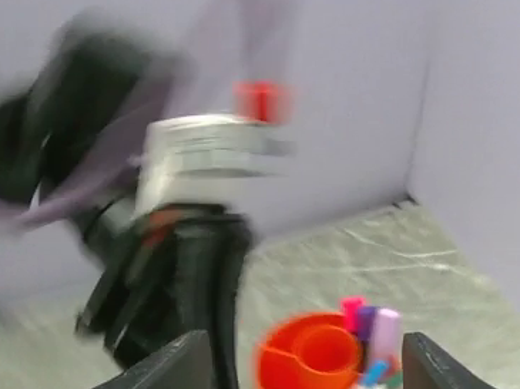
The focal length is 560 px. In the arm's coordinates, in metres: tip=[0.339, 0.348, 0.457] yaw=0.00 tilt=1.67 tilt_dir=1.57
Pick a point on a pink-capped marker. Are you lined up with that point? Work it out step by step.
Pink-capped marker: at (351, 305)
Where the gripper would land, going straight down: below the picture
Gap right in the picture ≈ 0.037 m
Gap up in the picture ≈ 0.307 m
Picture right, in the arm's axes = (cos(yaw), sin(yaw)) = (cos(0.00), sin(0.00)) = (1.000, 0.000)
Picture up, in the arm's axes = (-sin(yaw), cos(yaw)) = (0.000, 1.000)
Move = gap right × picture right + gap up × picture up = 0.037 × (1.000, 0.000) + 0.307 × (0.000, 1.000) = (0.037, 0.307) m
Goal = tip + move = (0.339, 0.348) + (0.037, 0.307) = (0.376, 0.655) m
Distance to move = √(0.037² + 0.307²) = 0.309 m
Lined up (within 0.02 m)? 0.309 ≥ 0.02, so no
